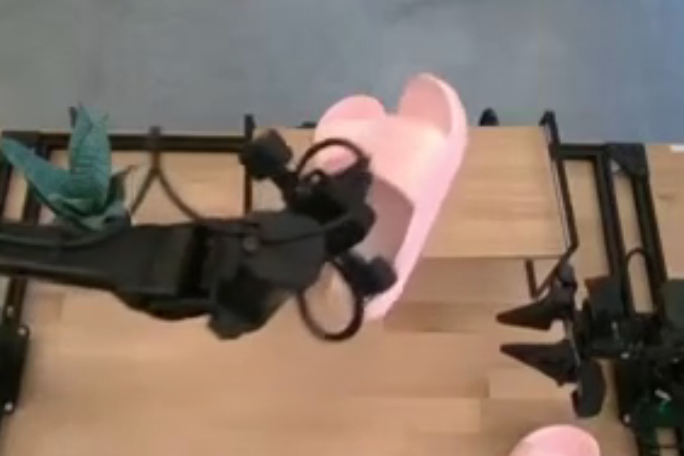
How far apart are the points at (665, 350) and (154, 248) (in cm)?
58.3
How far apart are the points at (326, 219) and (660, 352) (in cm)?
46.2
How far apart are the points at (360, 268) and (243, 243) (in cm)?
16.0
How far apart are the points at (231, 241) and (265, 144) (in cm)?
12.9
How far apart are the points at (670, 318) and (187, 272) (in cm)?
50.8
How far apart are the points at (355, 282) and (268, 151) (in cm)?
14.9
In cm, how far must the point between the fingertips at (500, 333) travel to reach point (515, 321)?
3.0
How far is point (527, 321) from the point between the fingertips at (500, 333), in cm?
4.3
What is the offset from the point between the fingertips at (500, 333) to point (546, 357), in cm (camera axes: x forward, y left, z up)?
-2.7, -4.5, -2.5
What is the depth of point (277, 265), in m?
0.570
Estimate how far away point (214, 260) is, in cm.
62.3
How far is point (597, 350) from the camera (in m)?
0.867
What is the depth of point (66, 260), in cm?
63.3
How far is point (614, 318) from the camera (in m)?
0.812
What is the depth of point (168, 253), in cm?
63.1
